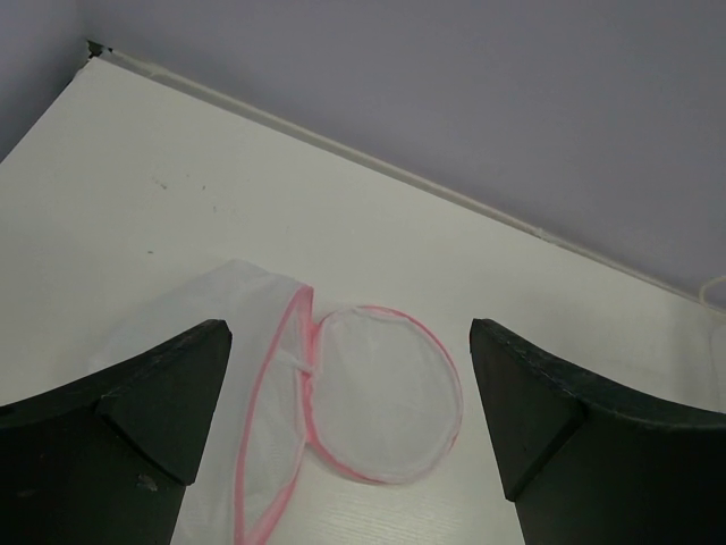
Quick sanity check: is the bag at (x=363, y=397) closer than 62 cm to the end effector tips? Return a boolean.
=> true
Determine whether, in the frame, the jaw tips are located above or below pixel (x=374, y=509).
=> above
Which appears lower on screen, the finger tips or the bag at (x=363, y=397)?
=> the bag at (x=363, y=397)
